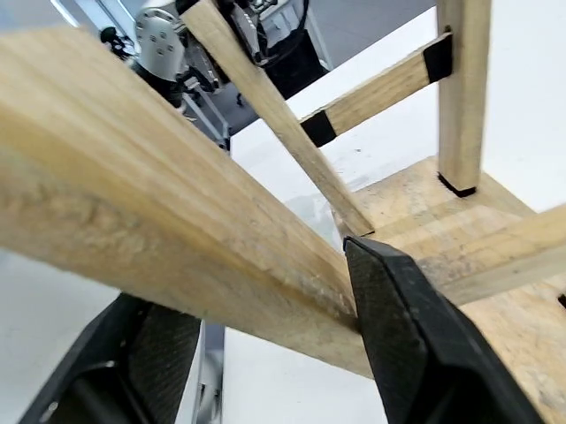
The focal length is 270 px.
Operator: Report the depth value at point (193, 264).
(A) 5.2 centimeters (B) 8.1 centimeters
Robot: A
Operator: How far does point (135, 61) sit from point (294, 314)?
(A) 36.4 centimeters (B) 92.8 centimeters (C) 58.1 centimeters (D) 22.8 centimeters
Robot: A
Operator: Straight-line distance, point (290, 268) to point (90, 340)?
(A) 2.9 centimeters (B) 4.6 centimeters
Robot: B
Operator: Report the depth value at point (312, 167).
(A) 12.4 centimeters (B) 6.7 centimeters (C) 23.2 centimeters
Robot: C
